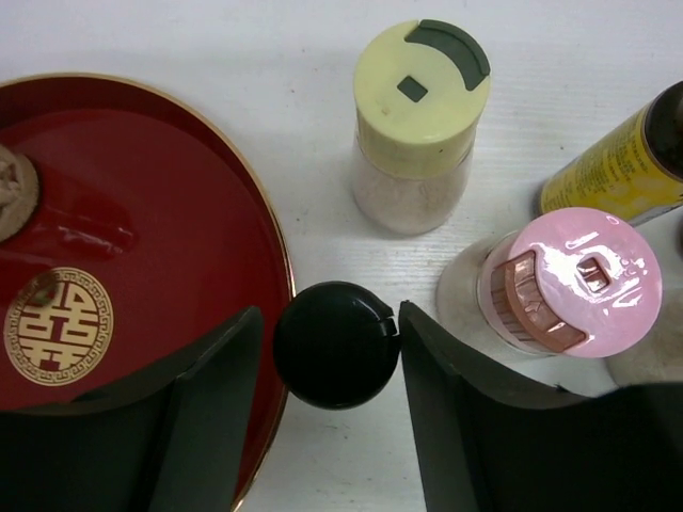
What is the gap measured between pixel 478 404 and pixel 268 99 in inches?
9.64

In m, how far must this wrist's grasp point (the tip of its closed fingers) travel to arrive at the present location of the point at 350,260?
0.096

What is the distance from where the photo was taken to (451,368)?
8.7 centimetres

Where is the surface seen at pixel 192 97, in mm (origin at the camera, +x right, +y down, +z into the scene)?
(-97, -105, 270)

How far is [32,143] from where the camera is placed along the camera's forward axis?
27.2 centimetres

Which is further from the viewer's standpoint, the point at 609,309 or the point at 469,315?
the point at 469,315

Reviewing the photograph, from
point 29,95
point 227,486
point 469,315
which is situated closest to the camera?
point 227,486

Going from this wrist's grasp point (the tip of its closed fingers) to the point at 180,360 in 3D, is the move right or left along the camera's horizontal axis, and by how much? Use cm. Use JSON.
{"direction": "left", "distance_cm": 3.2}

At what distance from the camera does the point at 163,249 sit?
251 mm

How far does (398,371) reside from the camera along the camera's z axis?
0.230 metres

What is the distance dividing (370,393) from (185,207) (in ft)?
0.585

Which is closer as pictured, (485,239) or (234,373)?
(234,373)

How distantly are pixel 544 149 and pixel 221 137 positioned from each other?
18.5 centimetres

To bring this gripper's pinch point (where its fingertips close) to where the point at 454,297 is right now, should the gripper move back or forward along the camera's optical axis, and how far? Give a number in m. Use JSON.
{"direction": "forward", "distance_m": 0.053}

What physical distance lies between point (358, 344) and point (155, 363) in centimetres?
5.9

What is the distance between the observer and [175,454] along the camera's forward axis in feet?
0.242

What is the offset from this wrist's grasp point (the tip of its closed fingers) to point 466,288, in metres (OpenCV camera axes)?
(0.059, -0.007, 0.033)

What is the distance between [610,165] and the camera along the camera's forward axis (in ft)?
0.519

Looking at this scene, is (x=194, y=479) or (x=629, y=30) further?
(x=629, y=30)

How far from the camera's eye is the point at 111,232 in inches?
10.09

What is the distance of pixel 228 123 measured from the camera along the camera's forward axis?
0.264 meters

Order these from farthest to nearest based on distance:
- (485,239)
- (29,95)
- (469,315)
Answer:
1. (29,95)
2. (485,239)
3. (469,315)

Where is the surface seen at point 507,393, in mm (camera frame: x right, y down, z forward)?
(28, 23, 71)

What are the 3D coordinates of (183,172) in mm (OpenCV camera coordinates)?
(-99, -54, 258)

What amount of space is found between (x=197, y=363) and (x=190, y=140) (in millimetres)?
203

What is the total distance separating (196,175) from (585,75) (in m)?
0.241

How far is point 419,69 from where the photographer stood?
142mm
